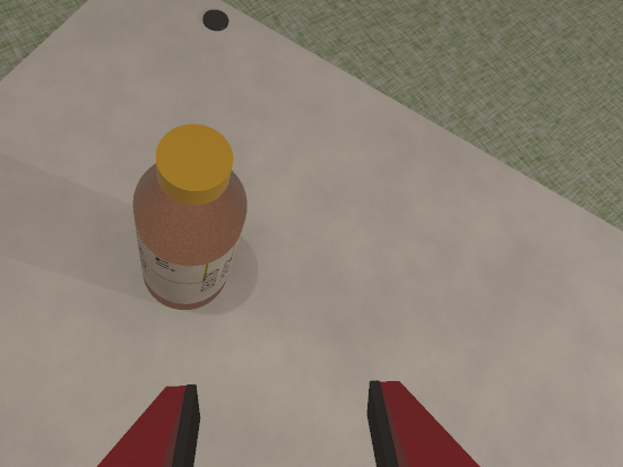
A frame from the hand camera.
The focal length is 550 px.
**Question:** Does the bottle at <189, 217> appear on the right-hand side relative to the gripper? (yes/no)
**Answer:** no

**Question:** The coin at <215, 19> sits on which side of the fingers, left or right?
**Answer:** left

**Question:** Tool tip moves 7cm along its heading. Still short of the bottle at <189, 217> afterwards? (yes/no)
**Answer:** yes

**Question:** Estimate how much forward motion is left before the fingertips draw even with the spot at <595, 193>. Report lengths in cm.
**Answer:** 28.0

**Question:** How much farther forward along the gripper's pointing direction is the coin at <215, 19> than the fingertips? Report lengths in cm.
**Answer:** 34.6

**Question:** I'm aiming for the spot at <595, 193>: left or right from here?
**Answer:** right

